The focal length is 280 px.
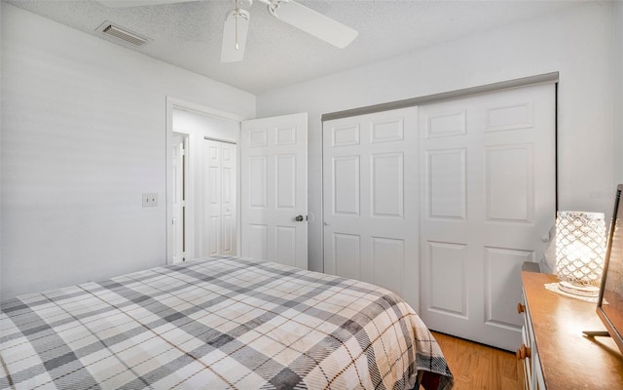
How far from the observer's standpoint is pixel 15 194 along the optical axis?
67.6 inches

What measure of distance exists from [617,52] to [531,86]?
40 cm

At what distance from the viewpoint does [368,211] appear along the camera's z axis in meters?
2.58

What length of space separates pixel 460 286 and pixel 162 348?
6.92ft

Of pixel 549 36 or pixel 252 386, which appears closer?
pixel 252 386

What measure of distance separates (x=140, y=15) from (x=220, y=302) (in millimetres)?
1897

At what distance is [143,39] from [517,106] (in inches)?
109

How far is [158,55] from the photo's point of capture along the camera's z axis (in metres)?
2.35

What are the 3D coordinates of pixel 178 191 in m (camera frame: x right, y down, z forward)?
(-1.96, -0.05, 4.09)

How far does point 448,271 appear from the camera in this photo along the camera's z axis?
7.30ft

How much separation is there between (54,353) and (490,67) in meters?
2.80

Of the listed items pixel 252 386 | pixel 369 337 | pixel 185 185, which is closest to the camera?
pixel 252 386

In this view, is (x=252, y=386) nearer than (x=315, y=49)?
Yes

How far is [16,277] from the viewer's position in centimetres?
173

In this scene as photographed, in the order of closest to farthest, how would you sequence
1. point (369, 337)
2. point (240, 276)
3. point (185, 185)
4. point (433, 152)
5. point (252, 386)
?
point (252, 386), point (369, 337), point (240, 276), point (433, 152), point (185, 185)

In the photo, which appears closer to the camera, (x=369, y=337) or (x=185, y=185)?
(x=369, y=337)

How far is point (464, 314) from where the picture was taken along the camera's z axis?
2.17 m

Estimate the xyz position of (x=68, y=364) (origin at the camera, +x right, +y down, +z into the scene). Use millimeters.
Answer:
(-701, 487, 800)

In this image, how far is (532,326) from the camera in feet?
2.88

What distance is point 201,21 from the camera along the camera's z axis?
6.24 feet

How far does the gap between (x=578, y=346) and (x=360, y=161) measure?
2018 mm

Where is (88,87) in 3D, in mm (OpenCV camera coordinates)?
(-1629, -784, 2021)

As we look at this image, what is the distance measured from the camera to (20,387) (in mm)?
702
